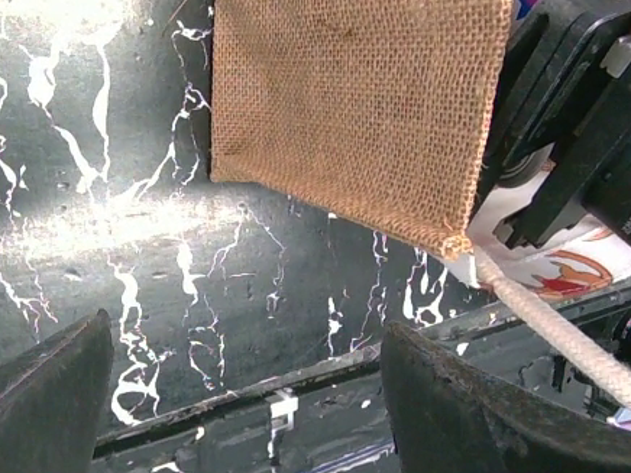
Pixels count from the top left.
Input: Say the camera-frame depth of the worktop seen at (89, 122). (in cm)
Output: About 25.4 centimetres.
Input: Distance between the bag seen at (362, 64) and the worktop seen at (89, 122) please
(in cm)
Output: About 13.0 centimetres.
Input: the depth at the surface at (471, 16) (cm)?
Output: About 17.3 centimetres.
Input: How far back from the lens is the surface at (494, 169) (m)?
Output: About 0.218 metres.
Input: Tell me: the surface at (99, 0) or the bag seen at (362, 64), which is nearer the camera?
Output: The bag seen at (362, 64).
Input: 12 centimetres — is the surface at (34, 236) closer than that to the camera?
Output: No.
